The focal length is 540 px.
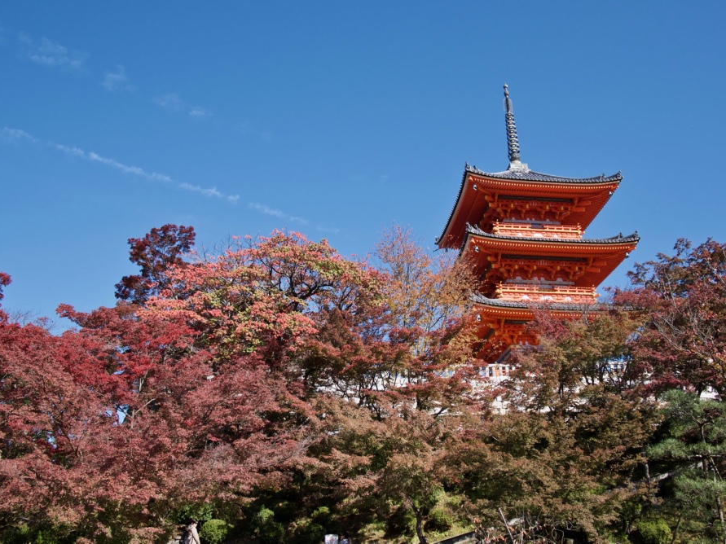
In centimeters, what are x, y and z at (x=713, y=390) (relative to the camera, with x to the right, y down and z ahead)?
(933, 316, 1426)

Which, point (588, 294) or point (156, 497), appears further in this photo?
point (588, 294)

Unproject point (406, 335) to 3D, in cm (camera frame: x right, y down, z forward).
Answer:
(116, 169, 1456)

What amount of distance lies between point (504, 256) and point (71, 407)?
17.9 metres

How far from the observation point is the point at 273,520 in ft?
44.3

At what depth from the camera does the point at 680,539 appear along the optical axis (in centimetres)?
1123

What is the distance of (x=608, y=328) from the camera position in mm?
13552

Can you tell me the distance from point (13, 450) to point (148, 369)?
9.34 feet

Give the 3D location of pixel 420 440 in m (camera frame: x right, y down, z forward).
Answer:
(1.16, 3.39, 10.89)

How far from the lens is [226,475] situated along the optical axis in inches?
408

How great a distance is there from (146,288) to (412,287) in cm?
1143

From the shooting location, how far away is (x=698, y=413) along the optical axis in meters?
10.8

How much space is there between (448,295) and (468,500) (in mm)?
11025

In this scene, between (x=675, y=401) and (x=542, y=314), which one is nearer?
(x=675, y=401)

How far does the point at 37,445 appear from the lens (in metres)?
10.4

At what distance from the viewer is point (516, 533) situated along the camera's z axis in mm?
10215

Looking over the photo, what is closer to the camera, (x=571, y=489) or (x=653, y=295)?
(x=571, y=489)

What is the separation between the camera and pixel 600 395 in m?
11.8

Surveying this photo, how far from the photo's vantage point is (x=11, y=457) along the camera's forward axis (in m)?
10.9

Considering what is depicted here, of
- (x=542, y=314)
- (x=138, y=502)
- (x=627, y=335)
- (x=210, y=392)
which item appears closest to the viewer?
(x=138, y=502)

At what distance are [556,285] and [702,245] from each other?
7197mm

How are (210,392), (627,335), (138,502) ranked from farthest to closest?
(627,335), (210,392), (138,502)

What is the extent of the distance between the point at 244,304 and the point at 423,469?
8.32m
